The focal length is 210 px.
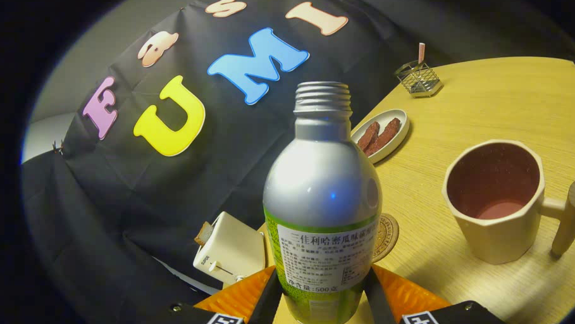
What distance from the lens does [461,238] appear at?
0.547 ft

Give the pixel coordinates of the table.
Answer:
(514, 103)

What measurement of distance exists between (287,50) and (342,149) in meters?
0.856

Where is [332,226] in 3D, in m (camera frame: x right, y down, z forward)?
(0.019, 0.032, 0.084)

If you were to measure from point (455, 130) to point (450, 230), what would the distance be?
0.820 ft

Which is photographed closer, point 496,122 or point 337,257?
point 337,257

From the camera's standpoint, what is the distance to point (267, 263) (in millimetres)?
446

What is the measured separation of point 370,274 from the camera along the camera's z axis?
114 mm

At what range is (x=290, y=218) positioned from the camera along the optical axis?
90 millimetres

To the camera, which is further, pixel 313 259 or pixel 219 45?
pixel 219 45

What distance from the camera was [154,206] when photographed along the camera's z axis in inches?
28.44

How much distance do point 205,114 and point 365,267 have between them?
2.598 feet

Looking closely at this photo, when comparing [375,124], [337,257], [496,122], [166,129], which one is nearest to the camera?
[337,257]

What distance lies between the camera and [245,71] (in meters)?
0.753

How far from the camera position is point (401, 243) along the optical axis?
0.782 ft

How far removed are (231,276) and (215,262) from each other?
2.27 inches

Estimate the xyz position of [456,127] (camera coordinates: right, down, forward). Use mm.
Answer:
(334, -96, 316)

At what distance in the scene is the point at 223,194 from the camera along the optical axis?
0.765 m
